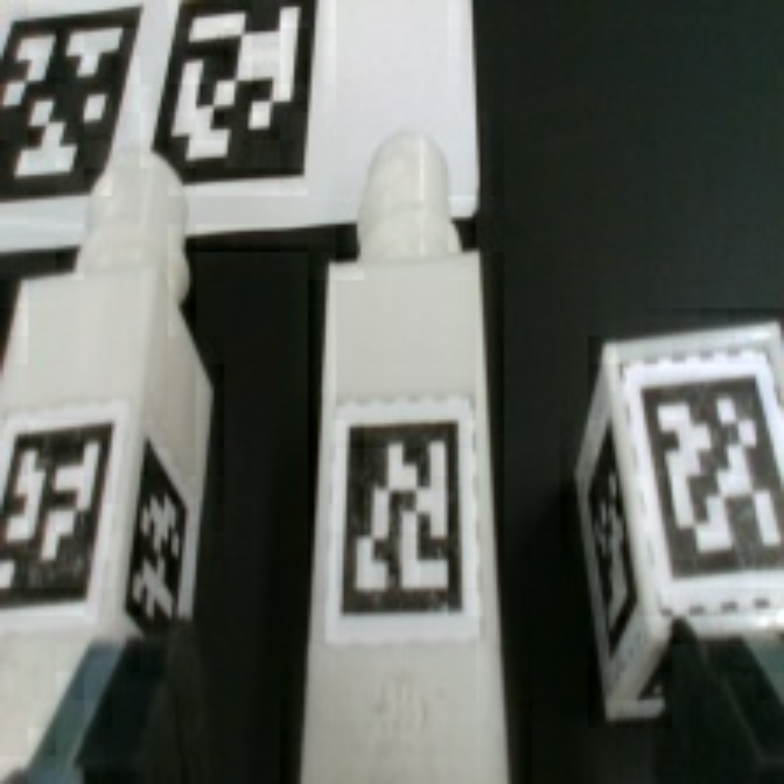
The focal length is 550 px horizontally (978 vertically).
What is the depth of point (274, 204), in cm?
15.7
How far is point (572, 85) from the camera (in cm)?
16.2
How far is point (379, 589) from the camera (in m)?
0.090
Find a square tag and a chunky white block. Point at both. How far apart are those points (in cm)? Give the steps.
Square tag: at (404, 558), depth ≈ 9.1 cm
Chunky white block: at (680, 463), depth ≈ 9.2 cm
Difference in the image plane ≈ 4.7 cm
Depth difference = 9.2 − 9.1 = 0.1 cm
Straight-line distance = √(difference in the image plane² + depth difference²) = √(4.7² + 0.1²) = 4.7 cm
